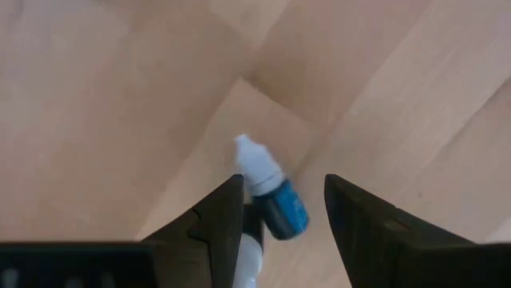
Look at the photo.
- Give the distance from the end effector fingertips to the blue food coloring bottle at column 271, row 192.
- Distance is 1.0 cm.
